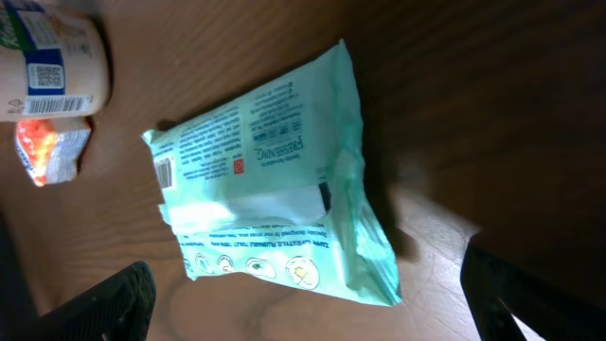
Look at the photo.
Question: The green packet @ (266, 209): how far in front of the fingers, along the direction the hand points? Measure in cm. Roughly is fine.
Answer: 2

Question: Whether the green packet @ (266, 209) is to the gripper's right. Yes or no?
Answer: No.

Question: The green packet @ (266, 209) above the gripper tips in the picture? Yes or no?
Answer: Yes.

